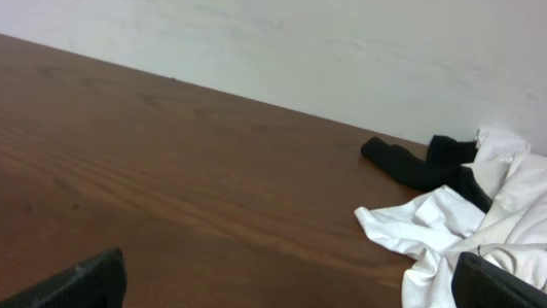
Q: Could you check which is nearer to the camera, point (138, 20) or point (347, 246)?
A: Point (347, 246)
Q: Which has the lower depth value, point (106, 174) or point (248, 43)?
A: Point (106, 174)
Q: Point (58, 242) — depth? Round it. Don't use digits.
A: Twenty-nine centimetres
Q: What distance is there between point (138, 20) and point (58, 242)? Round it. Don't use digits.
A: Forty-six centimetres
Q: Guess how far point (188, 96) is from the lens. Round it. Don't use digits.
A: Sixty centimetres
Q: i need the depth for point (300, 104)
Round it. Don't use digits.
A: Sixty-two centimetres
